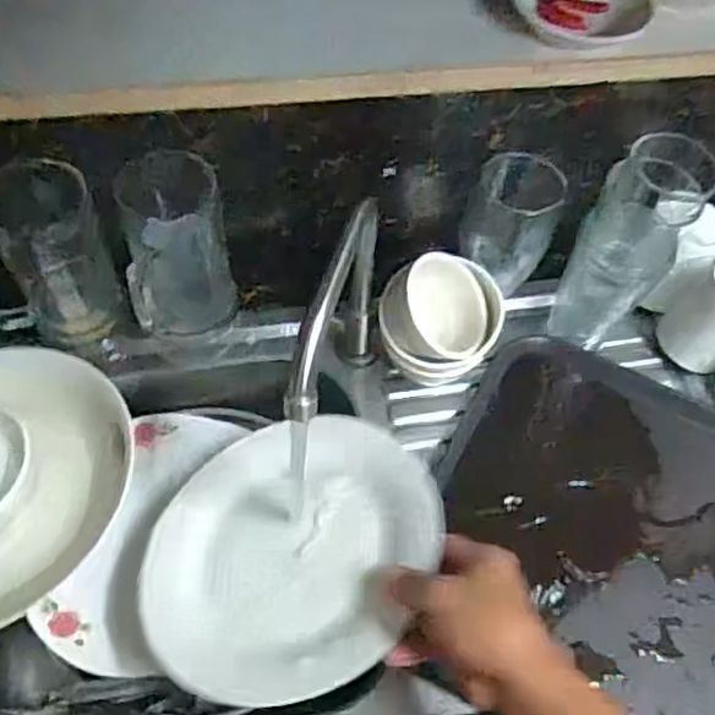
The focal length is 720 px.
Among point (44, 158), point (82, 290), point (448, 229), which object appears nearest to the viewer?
point (44, 158)

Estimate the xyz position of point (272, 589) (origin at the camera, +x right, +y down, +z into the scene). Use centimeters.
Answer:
(-6.7, 18.2, 56.5)

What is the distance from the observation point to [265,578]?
575 millimetres

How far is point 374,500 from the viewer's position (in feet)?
1.925

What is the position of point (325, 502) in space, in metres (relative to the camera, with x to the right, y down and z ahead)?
(-0.027, 0.122, 0.606)

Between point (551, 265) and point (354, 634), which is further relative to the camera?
point (551, 265)

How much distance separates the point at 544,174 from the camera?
2.248 ft

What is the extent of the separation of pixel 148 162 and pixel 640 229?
431 millimetres

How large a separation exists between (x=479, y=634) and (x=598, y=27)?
0.372 meters

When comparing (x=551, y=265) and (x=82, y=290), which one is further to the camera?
(x=551, y=265)

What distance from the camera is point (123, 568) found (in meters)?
0.665

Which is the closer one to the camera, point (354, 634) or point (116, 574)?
point (354, 634)

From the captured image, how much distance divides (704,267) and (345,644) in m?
0.488

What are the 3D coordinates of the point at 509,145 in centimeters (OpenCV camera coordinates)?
(14.3, -19.9, 67.7)

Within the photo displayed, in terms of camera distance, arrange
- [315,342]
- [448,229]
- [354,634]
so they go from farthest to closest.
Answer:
1. [448,229]
2. [354,634]
3. [315,342]

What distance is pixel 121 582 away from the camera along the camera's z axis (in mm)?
659

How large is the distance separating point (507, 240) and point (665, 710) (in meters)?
0.435

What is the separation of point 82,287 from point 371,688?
42.1 cm

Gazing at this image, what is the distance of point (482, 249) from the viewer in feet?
2.408

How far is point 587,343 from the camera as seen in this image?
0.746 m

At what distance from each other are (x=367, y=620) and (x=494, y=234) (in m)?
0.395

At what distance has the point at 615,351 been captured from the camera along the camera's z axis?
74.8cm

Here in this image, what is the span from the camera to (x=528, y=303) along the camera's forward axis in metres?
0.750
